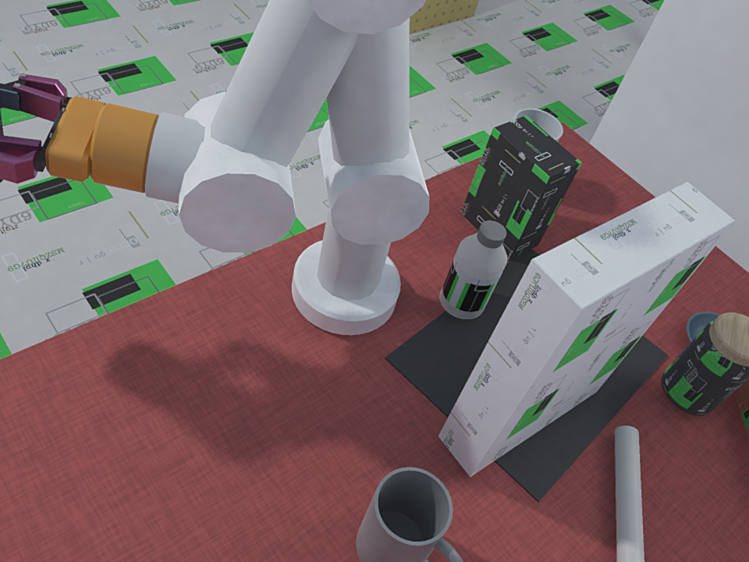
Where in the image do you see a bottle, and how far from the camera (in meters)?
(474,272), 0.788 meters

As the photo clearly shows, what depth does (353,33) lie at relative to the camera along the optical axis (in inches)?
20.85

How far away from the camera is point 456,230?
3.118ft

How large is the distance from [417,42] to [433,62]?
122 mm

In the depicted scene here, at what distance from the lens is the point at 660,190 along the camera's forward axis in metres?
1.24

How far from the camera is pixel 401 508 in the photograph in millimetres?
675

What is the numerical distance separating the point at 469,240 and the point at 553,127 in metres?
0.29

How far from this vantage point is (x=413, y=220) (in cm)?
68.6

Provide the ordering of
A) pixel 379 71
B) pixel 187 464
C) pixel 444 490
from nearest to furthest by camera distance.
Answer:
pixel 379 71
pixel 444 490
pixel 187 464

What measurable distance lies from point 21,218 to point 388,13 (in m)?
1.51

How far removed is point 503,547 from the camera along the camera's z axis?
0.68 m

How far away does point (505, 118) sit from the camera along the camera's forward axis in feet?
7.77

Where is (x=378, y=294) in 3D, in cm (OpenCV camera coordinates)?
(0.4, 1.6, 81.0)

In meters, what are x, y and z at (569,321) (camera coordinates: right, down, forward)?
(0.143, 0.030, 0.520)

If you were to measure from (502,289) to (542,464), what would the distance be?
0.24 m

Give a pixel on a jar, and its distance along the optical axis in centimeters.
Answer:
(710,366), 76.1 centimeters

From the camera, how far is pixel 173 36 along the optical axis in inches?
91.69

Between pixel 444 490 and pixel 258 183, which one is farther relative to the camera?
pixel 444 490
